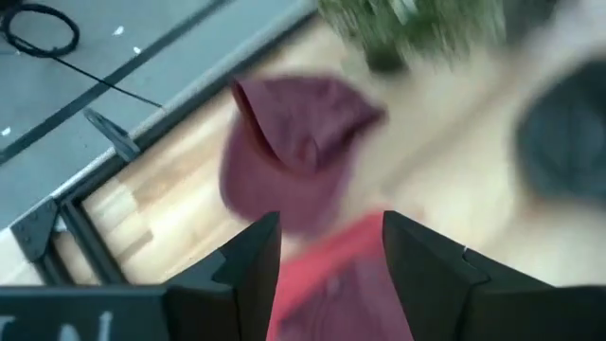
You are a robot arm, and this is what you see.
### Distance from the end of the fingers to the maroon hat at [295, 142], please. (Unit: millimeters) Leave out the unit.
307

